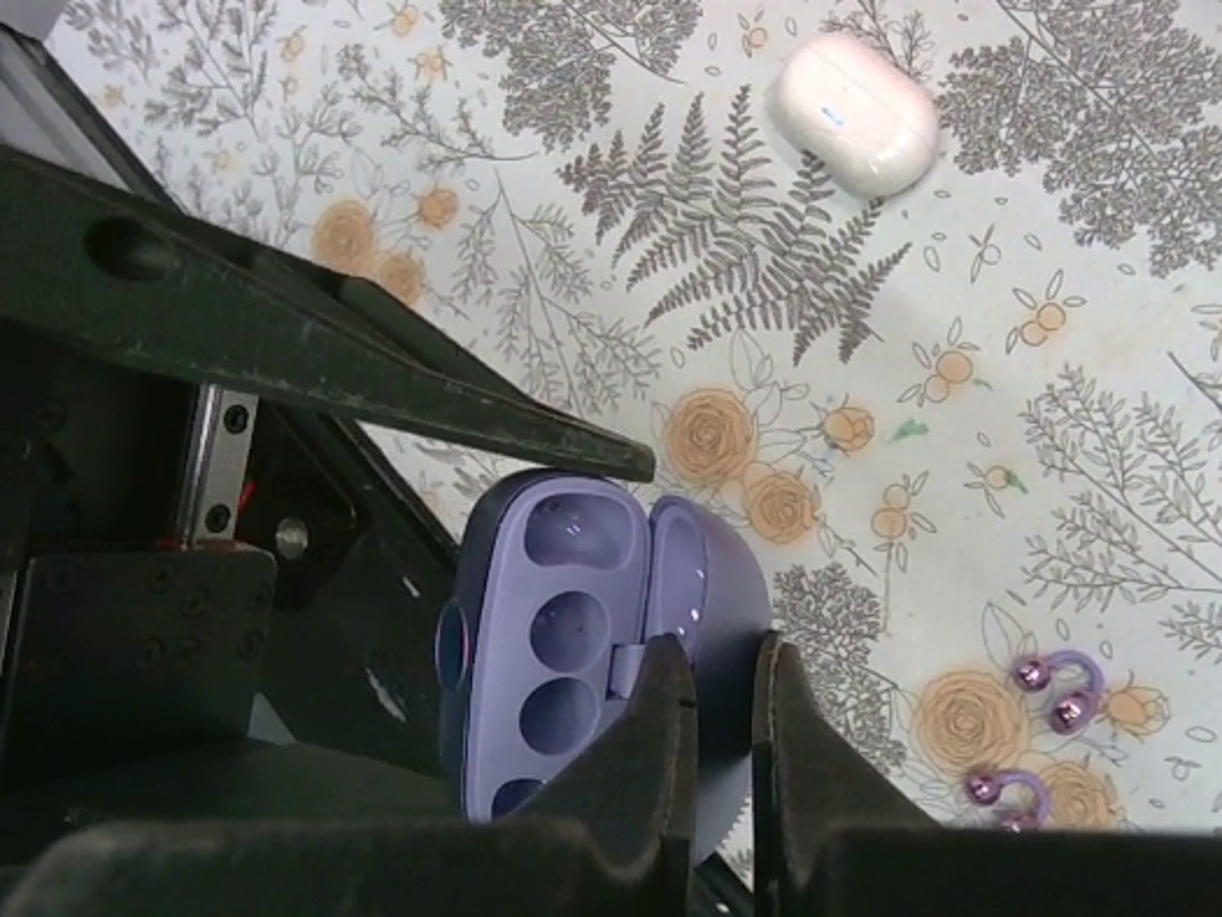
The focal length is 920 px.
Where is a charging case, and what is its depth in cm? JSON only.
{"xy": [846, 103], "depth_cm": 32.1}
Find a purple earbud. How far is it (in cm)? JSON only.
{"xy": [1074, 708], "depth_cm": 30.0}
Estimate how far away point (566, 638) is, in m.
0.15
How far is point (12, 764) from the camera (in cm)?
14.6
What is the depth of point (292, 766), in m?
0.17
